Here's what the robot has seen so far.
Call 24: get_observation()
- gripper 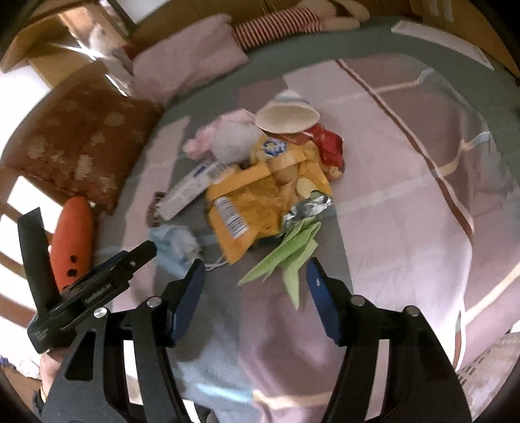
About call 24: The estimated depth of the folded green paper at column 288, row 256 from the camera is 6.8 inches.
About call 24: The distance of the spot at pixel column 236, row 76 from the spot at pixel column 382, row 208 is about 23.1 inches.
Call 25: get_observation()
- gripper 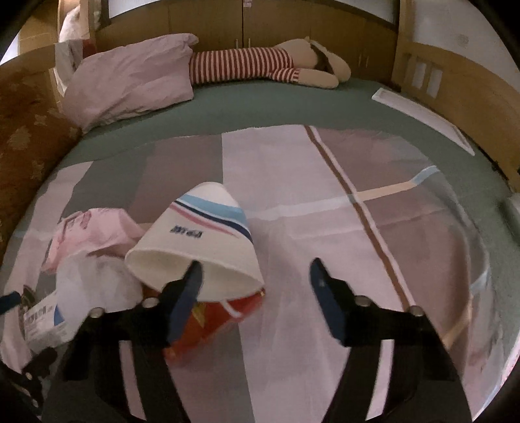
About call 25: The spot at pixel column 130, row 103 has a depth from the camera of 16.1 inches.
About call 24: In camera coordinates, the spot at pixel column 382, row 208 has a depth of 7.6 inches.
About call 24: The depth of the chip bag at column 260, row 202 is 6.9 inches.
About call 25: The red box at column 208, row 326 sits 4.5 inches from the camera.
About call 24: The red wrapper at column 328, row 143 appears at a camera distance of 8.8 inches.
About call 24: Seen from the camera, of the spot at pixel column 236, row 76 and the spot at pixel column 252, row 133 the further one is the spot at pixel column 236, row 76.
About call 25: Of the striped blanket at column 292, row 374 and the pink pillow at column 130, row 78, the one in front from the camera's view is the striped blanket.
